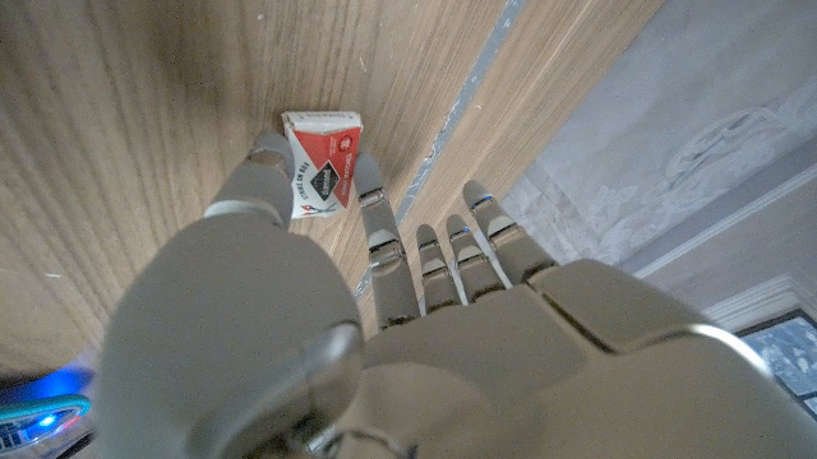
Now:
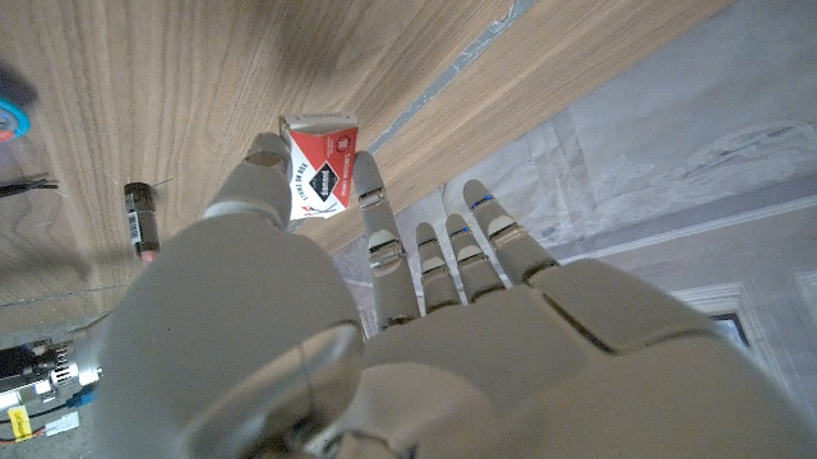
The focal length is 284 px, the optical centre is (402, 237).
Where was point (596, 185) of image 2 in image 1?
[591, 219]
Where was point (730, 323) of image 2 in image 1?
[801, 320]
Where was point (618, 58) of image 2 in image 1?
[557, 113]
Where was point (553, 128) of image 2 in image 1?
[529, 180]
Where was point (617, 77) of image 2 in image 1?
[566, 121]
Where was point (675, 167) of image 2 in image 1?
[658, 181]
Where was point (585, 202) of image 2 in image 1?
[587, 237]
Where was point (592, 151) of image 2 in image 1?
[573, 189]
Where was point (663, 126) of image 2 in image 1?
[627, 149]
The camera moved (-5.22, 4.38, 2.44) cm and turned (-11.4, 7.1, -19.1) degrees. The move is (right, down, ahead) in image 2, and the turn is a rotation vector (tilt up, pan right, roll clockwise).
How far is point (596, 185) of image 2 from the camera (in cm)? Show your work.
Same point in image 1: (591, 219)
Lens distortion: small
Corrected for the turn = (591, 219) rotated by (11.4, -7.1, 19.1) degrees = (551, 220)
Parallax in x = 551 − 596 = -45 px
Pixels from centre = 551 − 402 = 149 px
Depth = (focal length × move right − pixels from centre × move ahead) ÷ parallax = (284 × (-5.22) − 149 × 2.44) ÷ (-45) = (-1482.48 − 363.56) ÷ (-45) = -1846.04 ÷ (-45) = 41.0 cm
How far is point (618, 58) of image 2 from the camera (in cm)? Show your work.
Same point in image 1: (557, 113)
Lens distortion: small, but non-square pixels can throw off triangulation
Depth by eye ≈ 34.0 cm
